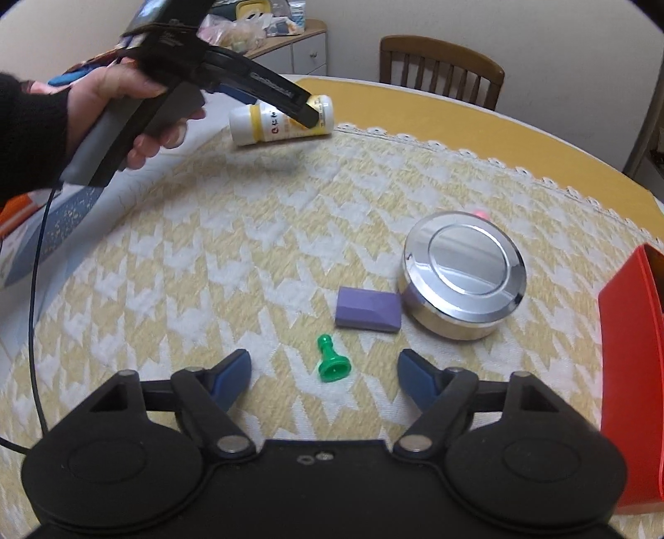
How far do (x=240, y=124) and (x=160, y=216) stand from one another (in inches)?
4.80

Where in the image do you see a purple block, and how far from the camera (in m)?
[367,309], 0.167 m

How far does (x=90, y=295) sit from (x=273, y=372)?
6.45 inches

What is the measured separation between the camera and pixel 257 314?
0.182 m

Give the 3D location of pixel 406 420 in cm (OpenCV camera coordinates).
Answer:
(4.1, 7.0, 14.3)

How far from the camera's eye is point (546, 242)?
217mm

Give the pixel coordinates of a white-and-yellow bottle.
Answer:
(282,119)

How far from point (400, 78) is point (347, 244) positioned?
1041mm

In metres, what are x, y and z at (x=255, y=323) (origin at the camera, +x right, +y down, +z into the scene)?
(-0.042, 0.024, 0.179)

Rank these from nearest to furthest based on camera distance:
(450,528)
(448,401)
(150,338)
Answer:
(450,528) < (448,401) < (150,338)

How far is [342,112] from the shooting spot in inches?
13.88

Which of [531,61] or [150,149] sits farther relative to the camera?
[531,61]

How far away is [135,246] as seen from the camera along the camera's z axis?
22.0 cm

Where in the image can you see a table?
(20, 314)

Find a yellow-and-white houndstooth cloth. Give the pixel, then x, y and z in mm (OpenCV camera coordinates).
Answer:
(233, 257), at (-65, -18, 210)

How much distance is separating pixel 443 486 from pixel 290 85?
242 mm

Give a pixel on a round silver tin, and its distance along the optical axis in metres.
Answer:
(461,273), 0.155 metres

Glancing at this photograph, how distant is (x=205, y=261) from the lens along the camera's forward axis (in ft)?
0.683

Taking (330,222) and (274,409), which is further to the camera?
(330,222)

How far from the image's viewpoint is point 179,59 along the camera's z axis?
0.479 ft

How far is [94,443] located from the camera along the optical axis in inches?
1.76

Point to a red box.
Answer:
(631, 365)

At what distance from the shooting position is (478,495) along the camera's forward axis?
39mm
